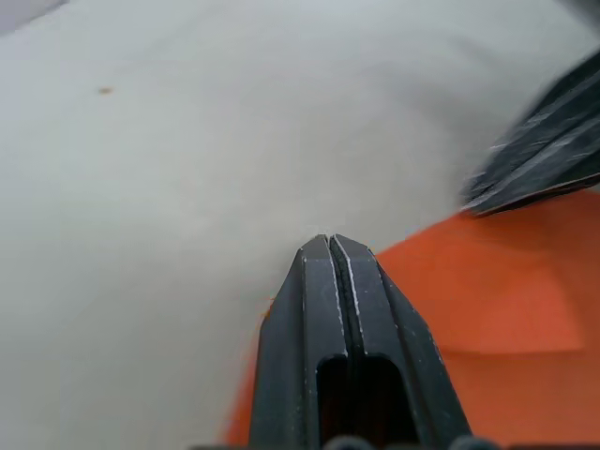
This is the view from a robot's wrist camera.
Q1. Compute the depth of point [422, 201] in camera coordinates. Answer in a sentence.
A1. It's 11.4 centimetres away.

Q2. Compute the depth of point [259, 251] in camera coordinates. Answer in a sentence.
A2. It's 10.1 centimetres away.

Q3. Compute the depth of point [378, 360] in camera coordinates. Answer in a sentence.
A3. It's 5.8 centimetres away.

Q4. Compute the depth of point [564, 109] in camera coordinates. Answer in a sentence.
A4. It's 9.4 centimetres away.

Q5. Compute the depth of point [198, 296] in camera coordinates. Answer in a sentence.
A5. It's 9.2 centimetres away.

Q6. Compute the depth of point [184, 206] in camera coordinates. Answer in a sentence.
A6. It's 10.6 centimetres away.

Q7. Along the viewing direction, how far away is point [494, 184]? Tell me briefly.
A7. Maybe 10.1 centimetres.

